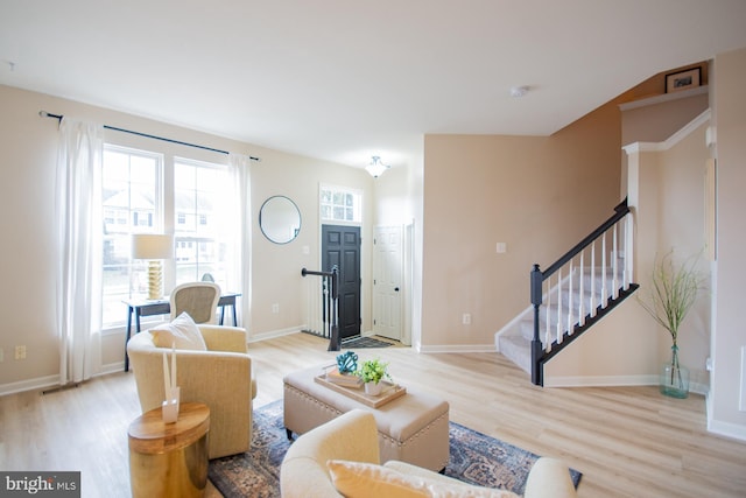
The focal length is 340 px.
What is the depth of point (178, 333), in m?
2.256
